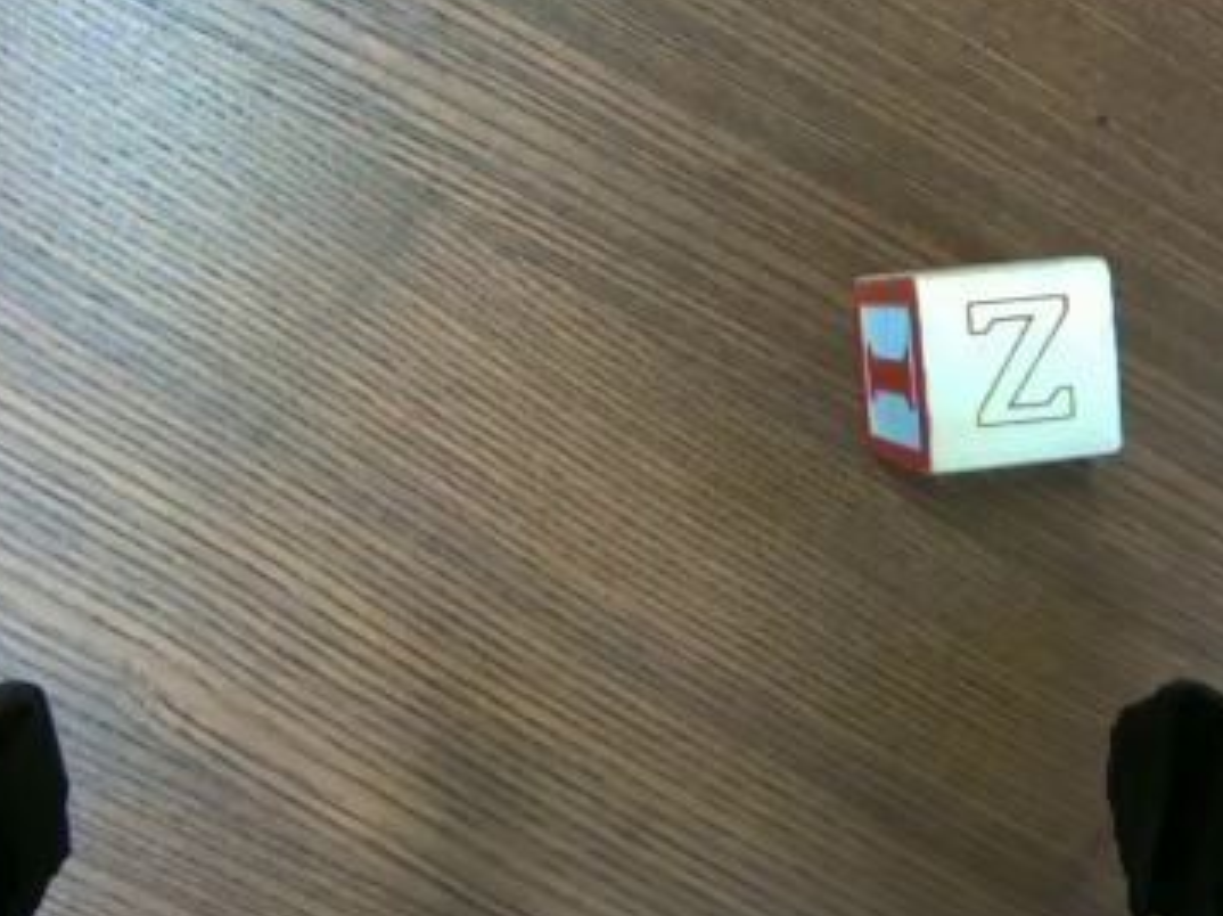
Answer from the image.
**Question:** Does the pale cube at (x=988, y=336) measure less than 0.02 m from side to side?
A) Yes
B) No
**Answer:** B

